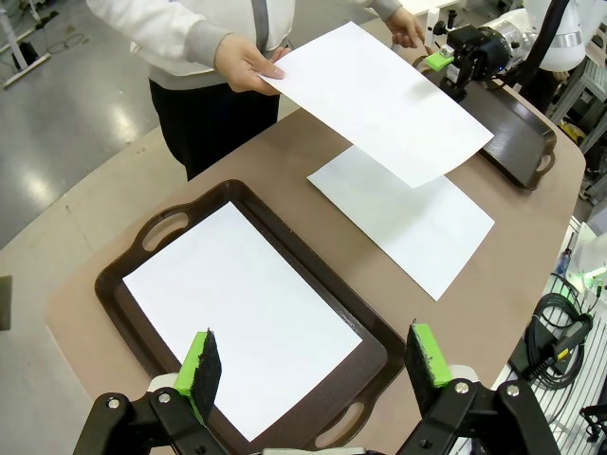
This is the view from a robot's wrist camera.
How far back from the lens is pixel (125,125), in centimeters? about 172.2 centimeters
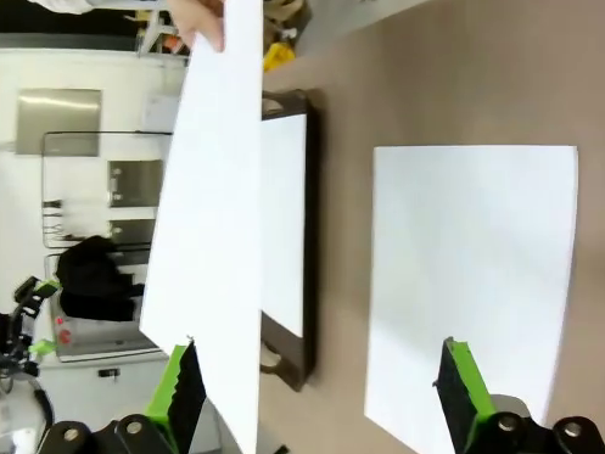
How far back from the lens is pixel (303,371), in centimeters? about 54.2 centimeters
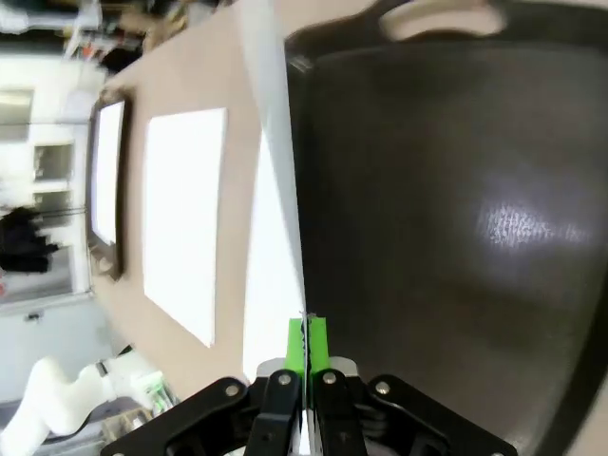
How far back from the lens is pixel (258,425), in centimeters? about 8.2 centimeters
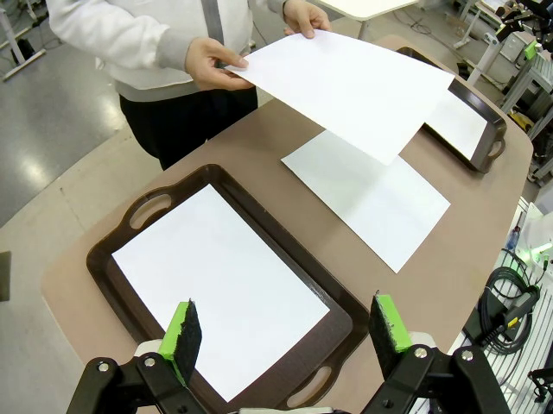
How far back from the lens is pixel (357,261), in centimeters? about 51.1 centimeters
